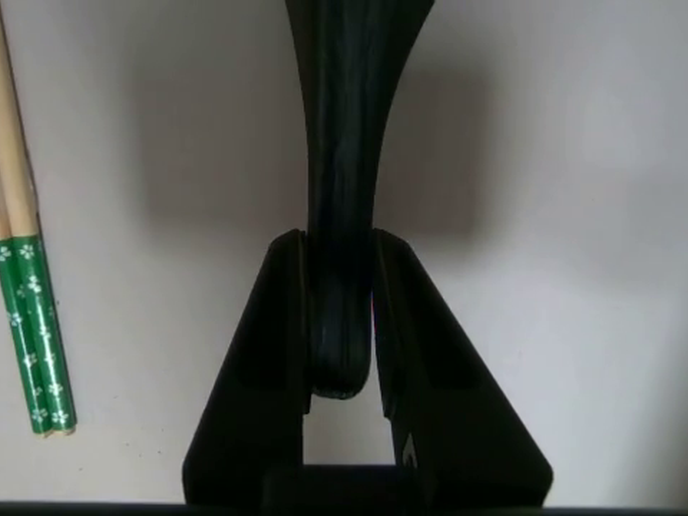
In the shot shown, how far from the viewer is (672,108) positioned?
0.145m

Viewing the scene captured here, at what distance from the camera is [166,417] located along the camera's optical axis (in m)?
0.177

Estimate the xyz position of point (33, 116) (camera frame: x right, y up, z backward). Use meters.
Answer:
(-0.095, 0.043, -0.133)

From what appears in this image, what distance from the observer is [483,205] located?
0.504ft

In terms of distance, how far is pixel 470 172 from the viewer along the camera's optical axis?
150 millimetres

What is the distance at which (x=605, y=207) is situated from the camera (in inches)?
6.11

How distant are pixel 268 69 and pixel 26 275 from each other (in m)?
0.102

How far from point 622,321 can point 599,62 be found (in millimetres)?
87

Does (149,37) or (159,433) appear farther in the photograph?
(159,433)

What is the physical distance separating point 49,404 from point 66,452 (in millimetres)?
36

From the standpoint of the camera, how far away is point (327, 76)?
10.3cm

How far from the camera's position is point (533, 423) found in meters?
0.183

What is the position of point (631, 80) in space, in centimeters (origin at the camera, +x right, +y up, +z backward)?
(8.3, 5.2, -14.2)

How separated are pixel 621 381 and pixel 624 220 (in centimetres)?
6.3

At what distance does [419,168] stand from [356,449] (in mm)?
104

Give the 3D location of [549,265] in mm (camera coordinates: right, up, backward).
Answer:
(68, -3, -162)

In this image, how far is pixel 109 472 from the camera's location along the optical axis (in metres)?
0.184

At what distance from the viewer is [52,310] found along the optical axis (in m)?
0.151
